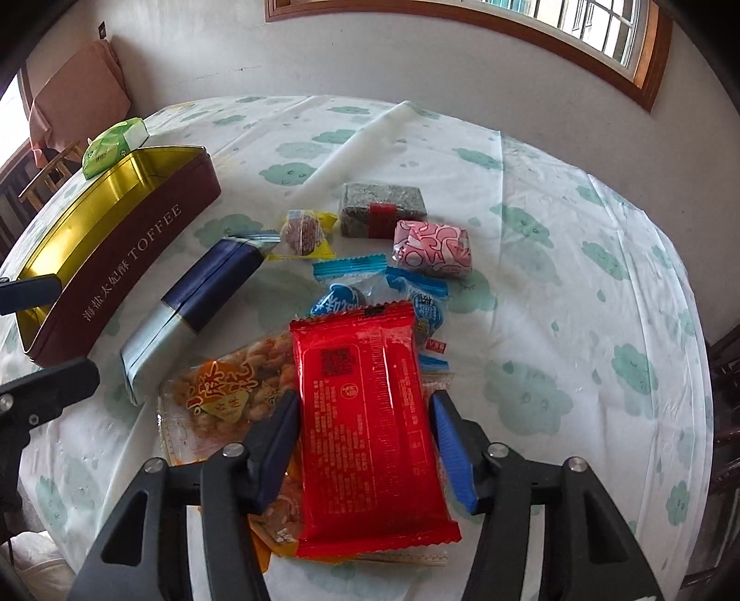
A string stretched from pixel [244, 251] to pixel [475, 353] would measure fifteen centimetres.
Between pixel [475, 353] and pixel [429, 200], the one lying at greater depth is pixel [429, 200].
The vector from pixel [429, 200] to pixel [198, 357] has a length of twenty-one centimetres.
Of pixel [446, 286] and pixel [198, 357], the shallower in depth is pixel [198, 357].
